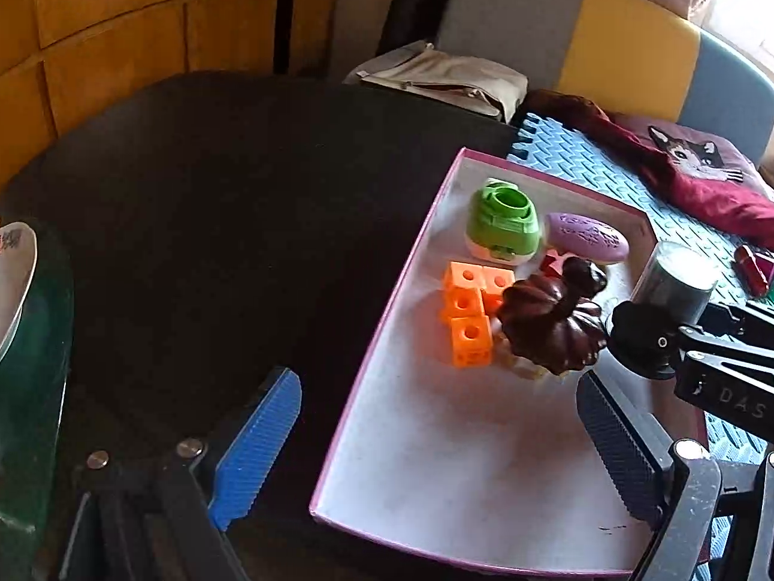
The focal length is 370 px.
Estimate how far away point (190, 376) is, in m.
0.180
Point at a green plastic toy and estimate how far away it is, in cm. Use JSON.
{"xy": [501, 222], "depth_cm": 23.5}
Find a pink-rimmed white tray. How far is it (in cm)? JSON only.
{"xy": [478, 467], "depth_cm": 15.5}
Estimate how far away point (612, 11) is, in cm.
76.7
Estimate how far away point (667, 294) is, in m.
0.155
